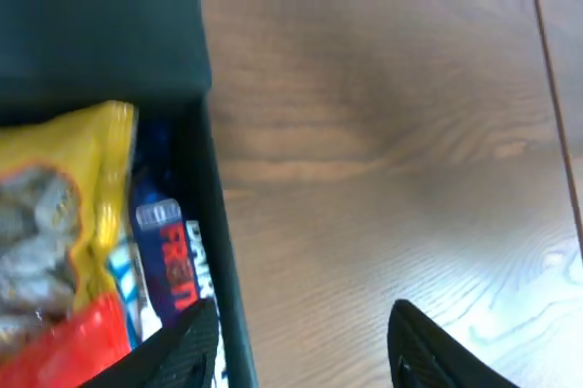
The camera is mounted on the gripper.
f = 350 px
Does the container at (x=214, y=216) lie left or right of the jaws? left
Compute the lateral displacement of the yellow packet at (x=81, y=171) from the center of the fingertips. [centimeters] Digits only. Use signs: + is left. +7.8
Lateral offset direction of the blue packet at (x=168, y=268) relative to the TCP: left or right? left
How far is it, along the gripper's heading, from the fingertips to the container at (x=214, y=216)? [centimeters] Digits only. 6.0
What's the forward offset of the blue packet at (x=168, y=268) from the fingertips along the tool axis? [centimeters] Digits only. 3.9
